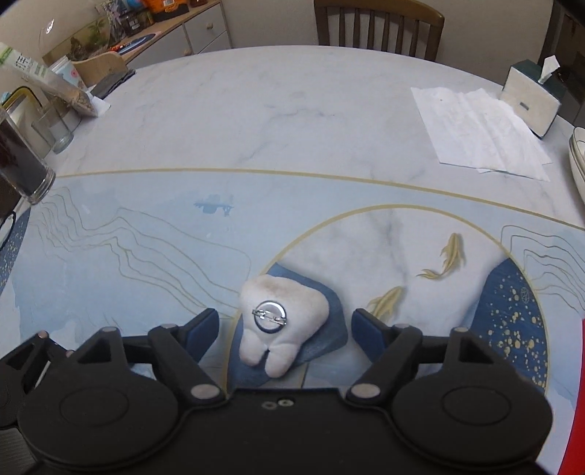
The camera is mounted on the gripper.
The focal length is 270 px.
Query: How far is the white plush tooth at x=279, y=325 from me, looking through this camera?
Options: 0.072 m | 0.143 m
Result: 0.143 m
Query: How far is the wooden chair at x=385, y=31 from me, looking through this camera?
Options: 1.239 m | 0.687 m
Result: 0.687 m
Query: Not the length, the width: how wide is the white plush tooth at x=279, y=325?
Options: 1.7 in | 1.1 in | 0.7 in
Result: 1.7 in
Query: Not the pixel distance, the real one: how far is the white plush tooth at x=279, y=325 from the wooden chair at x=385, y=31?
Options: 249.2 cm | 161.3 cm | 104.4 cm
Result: 104.4 cm
